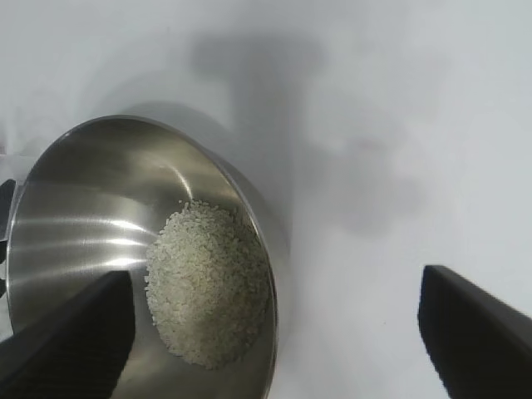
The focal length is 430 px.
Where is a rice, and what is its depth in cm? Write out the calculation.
Location: (208, 290)
Edge pixels: (207, 204), (207, 368)
Size in pixels = 368 - 204 = 164 px
Physical size ≈ 11.4 cm
Distance from the camera = focal length · physical size / size in pixels = 430 · 11.4 / 164 = 29.9 cm
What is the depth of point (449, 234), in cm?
24.8
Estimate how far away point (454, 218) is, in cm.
24.8
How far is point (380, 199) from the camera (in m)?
0.264
